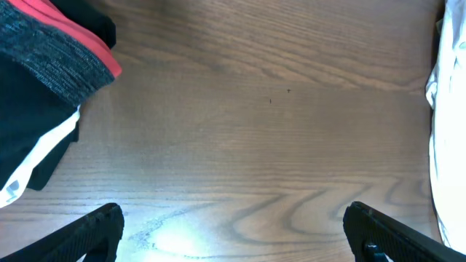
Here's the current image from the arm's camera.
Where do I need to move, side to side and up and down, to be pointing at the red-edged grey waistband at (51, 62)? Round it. Left by 12 cm and up by 5 cm
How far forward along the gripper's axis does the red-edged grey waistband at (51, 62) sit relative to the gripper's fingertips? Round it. 8 cm
